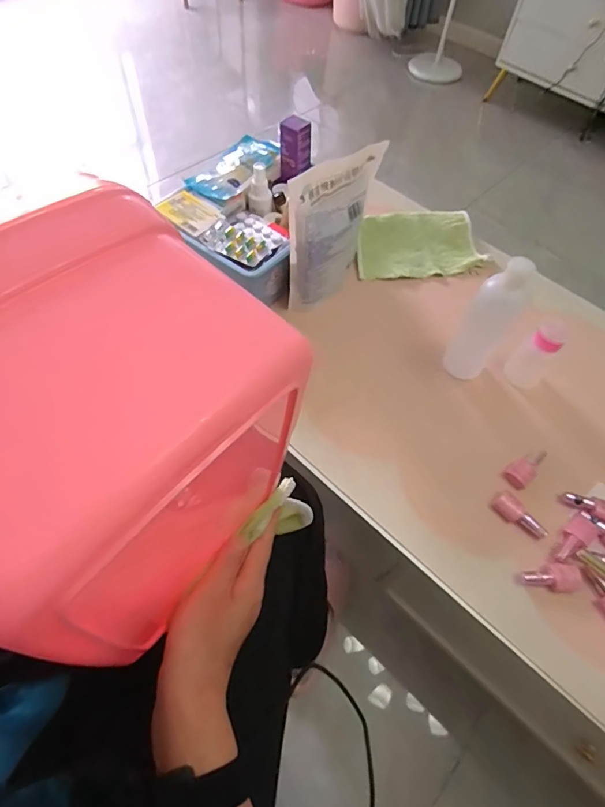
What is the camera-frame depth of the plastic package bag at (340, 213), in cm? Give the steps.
Opposite edges: (387, 141), (290, 308)
True size across the line of sight ~ 30.0 cm
Size in pixels = sqrt((387 - 290)**2 + (308 - 141)**2) = 193 px
Focal length ~ 450 px
Distance from the camera = focal length * true size / size in pixels = 450 * 30.0 / 193 = 69.9 cm
